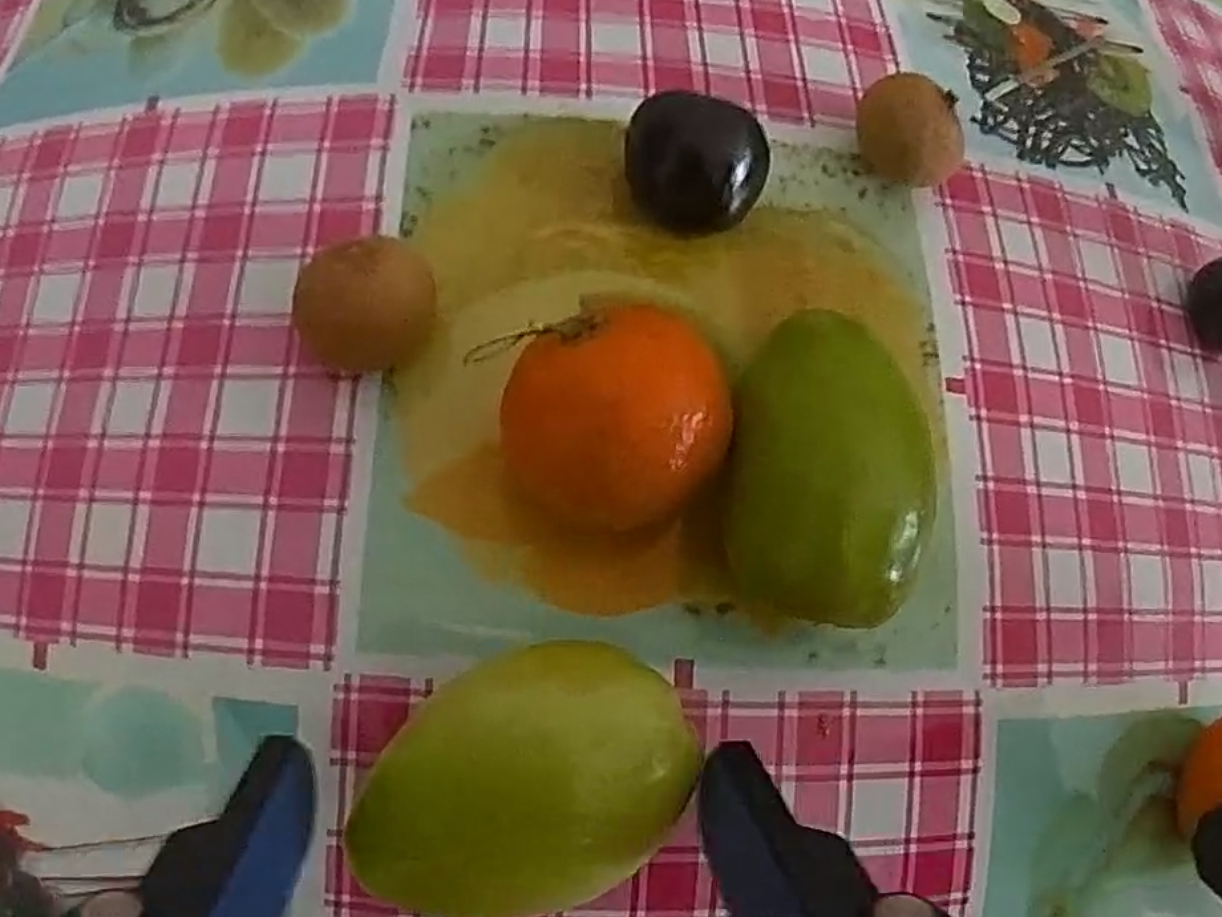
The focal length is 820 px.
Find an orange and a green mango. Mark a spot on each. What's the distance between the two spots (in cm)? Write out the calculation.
Orange: pixel (614, 408), depth ~ 11.6 cm
Green mango: pixel (828, 516), depth ~ 11.3 cm
Difference across the image ~ 3.5 cm
Depth difference = 11.6 - 11.3 = 0.3 cm
Straight-line distance = sqrt(difference across the image**2 + depth difference**2) = sqrt(3.5**2 + 0.3**2) = 3.5 cm
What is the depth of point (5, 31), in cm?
17.5
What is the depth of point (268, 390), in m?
0.151
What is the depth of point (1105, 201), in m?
0.156
